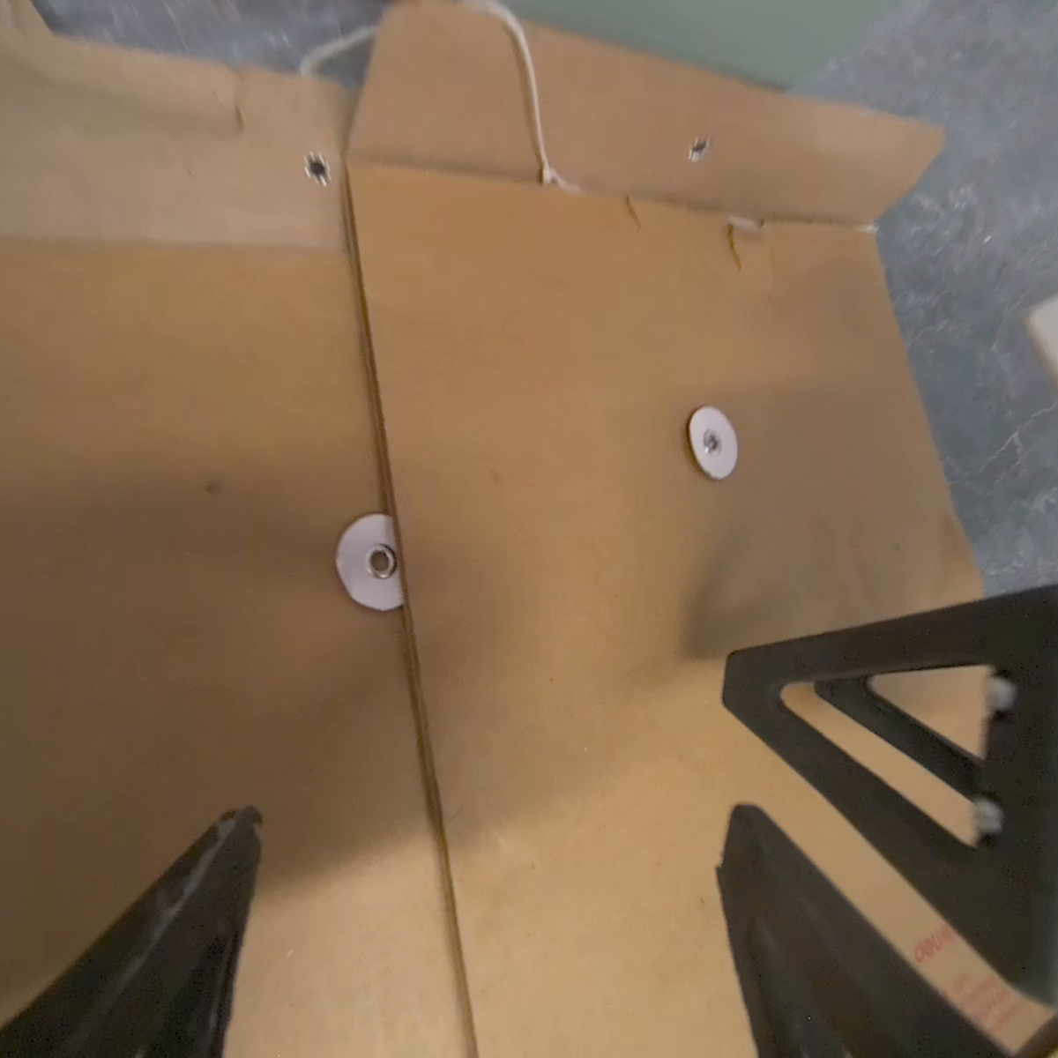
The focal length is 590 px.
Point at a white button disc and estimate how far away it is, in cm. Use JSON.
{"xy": [711, 444], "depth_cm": 21.4}
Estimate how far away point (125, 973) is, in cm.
6.5
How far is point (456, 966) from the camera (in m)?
0.15
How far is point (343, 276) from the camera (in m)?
0.18
